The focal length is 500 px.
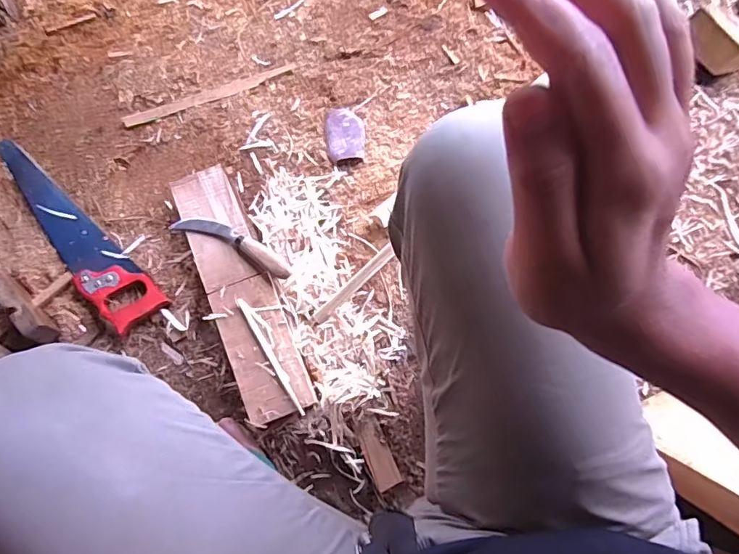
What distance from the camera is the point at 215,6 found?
93.2 centimetres

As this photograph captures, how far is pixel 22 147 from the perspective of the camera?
0.86 meters

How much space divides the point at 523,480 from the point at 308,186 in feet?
1.86

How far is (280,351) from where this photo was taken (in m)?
0.72

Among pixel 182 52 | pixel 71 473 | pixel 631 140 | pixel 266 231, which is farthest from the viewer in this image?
pixel 182 52

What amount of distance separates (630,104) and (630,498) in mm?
341

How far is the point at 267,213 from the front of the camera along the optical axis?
81.5 cm

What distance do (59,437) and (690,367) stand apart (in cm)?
35.8

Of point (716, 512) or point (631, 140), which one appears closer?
point (631, 140)

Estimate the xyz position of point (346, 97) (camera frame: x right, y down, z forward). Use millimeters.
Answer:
(-44, -312, 882)

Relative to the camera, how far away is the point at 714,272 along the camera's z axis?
811 millimetres

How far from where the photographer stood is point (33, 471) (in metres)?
0.30

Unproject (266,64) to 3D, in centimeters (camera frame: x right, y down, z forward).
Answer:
(-19.1, -38.7, 91.5)

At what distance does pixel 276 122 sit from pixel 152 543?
0.70m

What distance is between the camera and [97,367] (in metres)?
0.36

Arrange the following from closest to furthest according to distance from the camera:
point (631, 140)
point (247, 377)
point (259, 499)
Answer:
point (631, 140) → point (259, 499) → point (247, 377)

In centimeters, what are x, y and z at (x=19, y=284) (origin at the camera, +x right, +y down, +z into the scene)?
(-55.9, 1.2, 77.4)

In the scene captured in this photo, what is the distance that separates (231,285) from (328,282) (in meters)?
0.14

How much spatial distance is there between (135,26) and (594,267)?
3.291ft

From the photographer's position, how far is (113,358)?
38.5 centimetres

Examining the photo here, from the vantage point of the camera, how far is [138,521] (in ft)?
1.07

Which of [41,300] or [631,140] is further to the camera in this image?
[41,300]

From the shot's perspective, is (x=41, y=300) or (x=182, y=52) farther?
(x=182, y=52)
